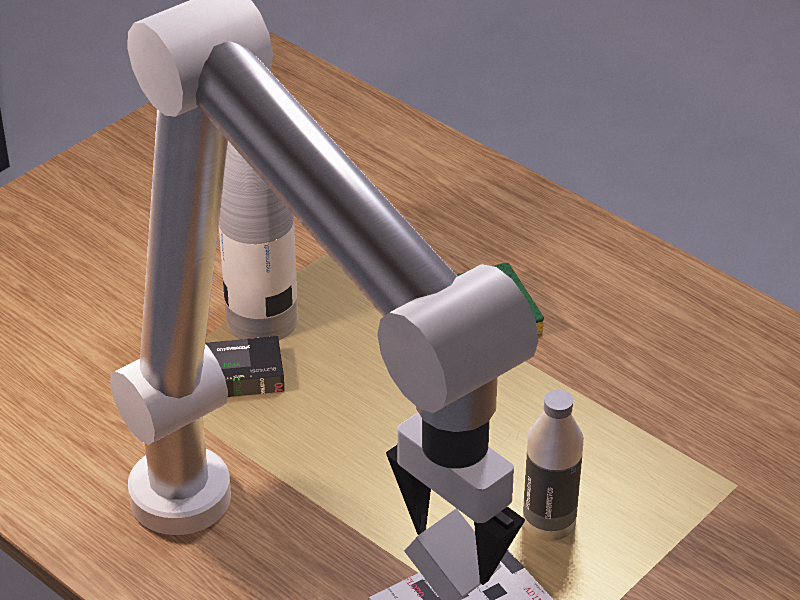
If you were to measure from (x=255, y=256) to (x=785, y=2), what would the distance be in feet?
7.90

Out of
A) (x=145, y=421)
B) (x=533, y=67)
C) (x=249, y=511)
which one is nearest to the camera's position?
(x=145, y=421)

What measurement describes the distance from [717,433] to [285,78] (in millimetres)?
883

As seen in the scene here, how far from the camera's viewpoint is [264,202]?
2193mm

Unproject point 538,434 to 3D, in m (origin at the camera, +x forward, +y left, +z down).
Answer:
(2.015, -0.144, 0.140)

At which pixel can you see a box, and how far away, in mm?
(250, 365), 2264 mm

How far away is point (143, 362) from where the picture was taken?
196.6cm

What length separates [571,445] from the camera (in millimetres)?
2012

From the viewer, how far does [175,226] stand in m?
1.78

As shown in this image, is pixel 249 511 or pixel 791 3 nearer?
pixel 249 511

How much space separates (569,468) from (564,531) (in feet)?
0.32

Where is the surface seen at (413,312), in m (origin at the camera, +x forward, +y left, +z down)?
(1.457, -0.010, 0.009)

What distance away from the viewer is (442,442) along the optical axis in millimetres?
1537

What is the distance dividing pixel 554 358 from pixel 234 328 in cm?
38.6

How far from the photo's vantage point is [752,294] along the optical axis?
2.40m

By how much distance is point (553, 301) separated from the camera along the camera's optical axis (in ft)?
7.85

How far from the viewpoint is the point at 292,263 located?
2286mm

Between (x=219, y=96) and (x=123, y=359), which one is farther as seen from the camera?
(x=123, y=359)
